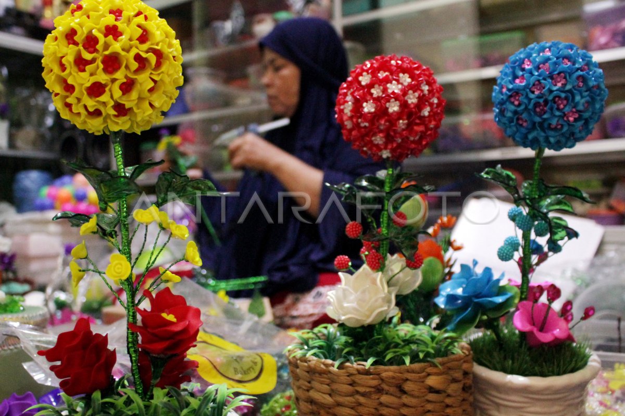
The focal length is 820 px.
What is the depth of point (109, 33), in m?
0.777
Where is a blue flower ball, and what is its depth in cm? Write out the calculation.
Pixel: (549, 96)
Endpoints: (497, 124), (599, 68)
Span in pixels = sqrt((599 - 497)^2 + (124 - 68)^2) = 116 px
Real span: about 13.1 cm
Depth = focal length * real span / span in pixels = 820 * 13.1 / 116 = 92.6 cm
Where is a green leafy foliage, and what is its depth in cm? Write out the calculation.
Pixel: (375, 344)
Endpoints: (290, 346), (458, 343)
Span in pixels = sqrt((458 - 290)^2 + (346 - 343)^2) = 168 px
Real span: about 18.5 cm
Depth = focal length * real span / span in pixels = 820 * 18.5 / 168 = 90.3 cm
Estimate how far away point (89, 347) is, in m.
0.794
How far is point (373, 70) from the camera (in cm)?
89.3
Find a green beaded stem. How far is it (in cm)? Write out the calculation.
Pixel: (127, 255)
Endpoints: (116, 131), (138, 395)
Span in pixels = sqrt((138 - 116)^2 + (395 - 131)^2) = 265 px
Real span: about 26.5 cm
Depth = focal length * real span / span in pixels = 820 * 26.5 / 265 = 82.0 cm
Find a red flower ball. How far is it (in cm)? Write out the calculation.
Pixel: (390, 107)
Endpoints: (343, 130), (440, 86)
Span in pixels = sqrt((440 - 343)^2 + (130 - 86)^2) = 107 px
Real span: about 11.7 cm
Depth = focal length * real span / span in pixels = 820 * 11.7 / 107 = 89.7 cm
